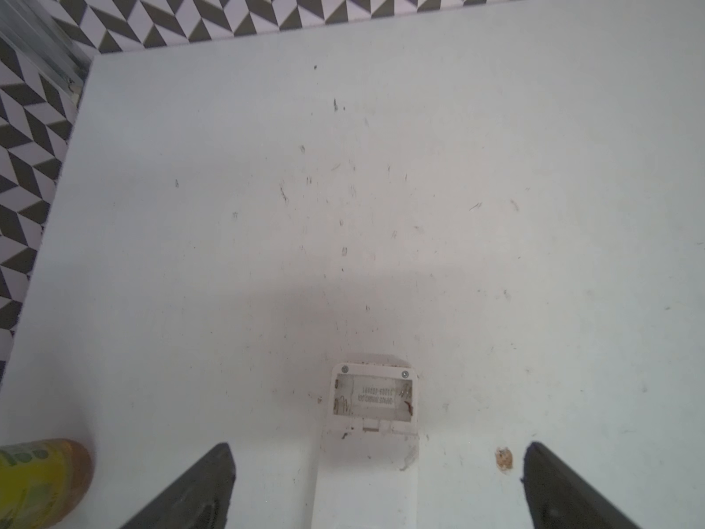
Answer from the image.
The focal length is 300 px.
closer: the spot at (152, 395) or the spot at (684, 80): The spot at (152, 395).
farther from viewpoint the spot at (61, 230) vs the spot at (76, 113): The spot at (76, 113).
Euclidean distance the spot at (692, 264) to the spot at (76, 113): 531 millimeters.
